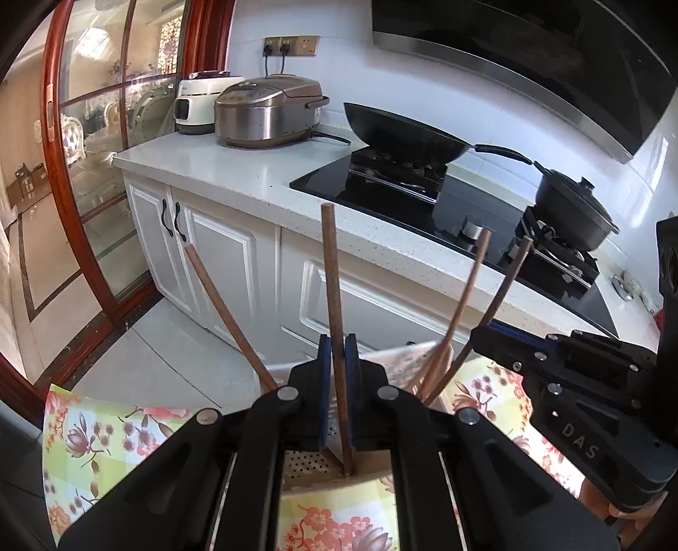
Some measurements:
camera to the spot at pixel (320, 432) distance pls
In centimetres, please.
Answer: ~6.7 centimetres.
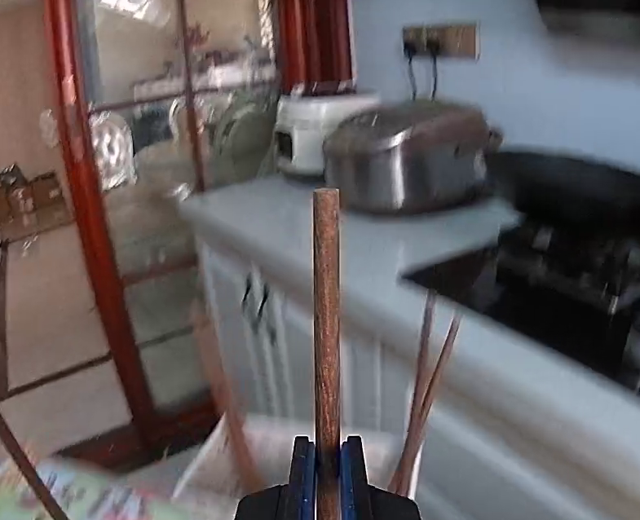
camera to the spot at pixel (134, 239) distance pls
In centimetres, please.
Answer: ~138.1 centimetres.
